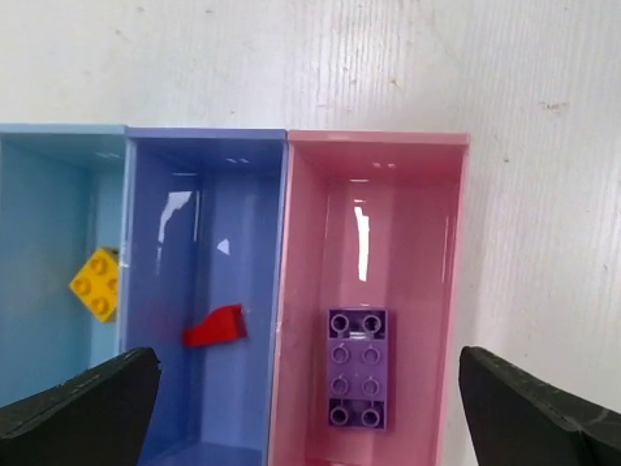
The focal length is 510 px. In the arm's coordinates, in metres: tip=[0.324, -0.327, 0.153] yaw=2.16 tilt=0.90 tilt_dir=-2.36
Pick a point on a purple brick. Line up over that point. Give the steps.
Purple brick: pixel (359, 328)
Where the gripper would land: (364, 332)
Gap right in the image ≈ -0.002 m
Gap up in the image ≈ 0.002 m
Image right, in the arm's axes = (cos(yaw), sin(yaw)) = (cos(2.16), sin(2.16)) = (-0.556, 0.831)
Image up, in the arm's axes = (-sin(yaw), cos(yaw)) = (-0.831, -0.556)
Move = gap right * image right + gap up * image up = -0.002 * (-0.556, 0.831) + 0.002 * (-0.831, -0.556) = (-0.001, -0.003) m
New position = tip + move = (0.324, -0.327) + (-0.001, -0.003) = (0.323, -0.330) m
Length of the move = sqrt((-0.001)^2 + (-0.003)^2) = 0.003 m
Lined up already (within 0.02 m)? 0.003 < 0.02, so yes
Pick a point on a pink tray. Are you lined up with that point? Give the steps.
Pink tray: pixel (370, 240)
Where the gripper would land: (364, 332)
Gap right in the image ≈ 0.001 m
Gap up in the image ≈ 0.049 m
Image right, in the arm's axes = (cos(yaw), sin(yaw)) = (cos(2.16), sin(2.16)) = (-0.556, 0.831)
Image up, in the arm's axes = (-sin(yaw), cos(yaw)) = (-0.831, -0.556)
Move = gap right * image right + gap up * image up = 0.001 * (-0.556, 0.831) + 0.049 * (-0.831, -0.556) = (-0.041, -0.026) m
New position = tip + move = (0.324, -0.327) + (-0.041, -0.026) = (0.283, -0.353) m
Length of the move = sqrt((-0.041)^2 + (-0.026)^2) = 0.049 m
Lined up (within 0.02 m)? 0.049 >= 0.02, so no
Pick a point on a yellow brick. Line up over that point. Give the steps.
Yellow brick: pixel (93, 285)
Where the gripper would land: (364, 332)
Gap right in the image ≈ -0.155 m
Gap up in the image ≈ 0.025 m
Image right, in the arm's axes = (cos(yaw), sin(yaw)) = (cos(2.16), sin(2.16)) = (-0.556, 0.831)
Image up, in the arm's axes = (-sin(yaw), cos(yaw)) = (-0.831, -0.556)
Move = gap right * image right + gap up * image up = -0.155 * (-0.556, 0.831) + 0.025 * (-0.831, -0.556) = (0.065, -0.143) m
New position = tip + move = (0.324, -0.327) + (0.065, -0.143) = (0.389, -0.470) m
Length of the move = sqrt(0.065^2 + (-0.143)^2) = 0.157 m
Lined up already (within 0.02 m)? 0.157 >= 0.02, so no
